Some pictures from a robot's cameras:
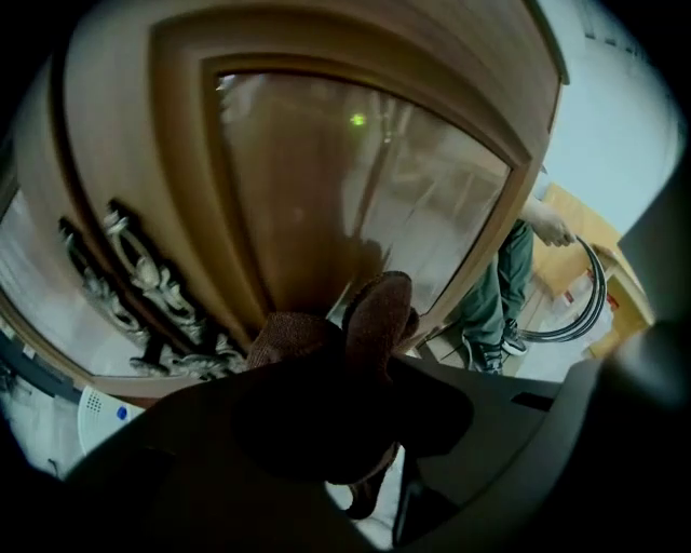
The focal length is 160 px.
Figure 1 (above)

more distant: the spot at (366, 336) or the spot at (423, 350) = the spot at (423, 350)
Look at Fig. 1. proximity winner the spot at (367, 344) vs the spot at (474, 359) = the spot at (367, 344)
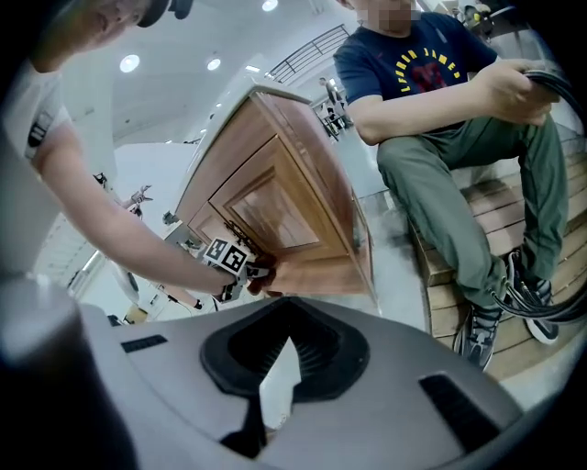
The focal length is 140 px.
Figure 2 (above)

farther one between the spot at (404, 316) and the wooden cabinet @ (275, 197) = the spot at (404, 316)
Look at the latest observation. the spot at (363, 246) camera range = 524 mm
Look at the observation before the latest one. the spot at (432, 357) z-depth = 501 mm
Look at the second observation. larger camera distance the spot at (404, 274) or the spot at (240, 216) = the spot at (404, 274)
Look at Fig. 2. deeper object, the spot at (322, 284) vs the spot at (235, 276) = the spot at (322, 284)
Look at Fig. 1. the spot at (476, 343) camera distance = 425 mm
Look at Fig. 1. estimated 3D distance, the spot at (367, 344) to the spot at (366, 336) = 4 mm
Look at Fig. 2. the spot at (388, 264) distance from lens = 563 mm
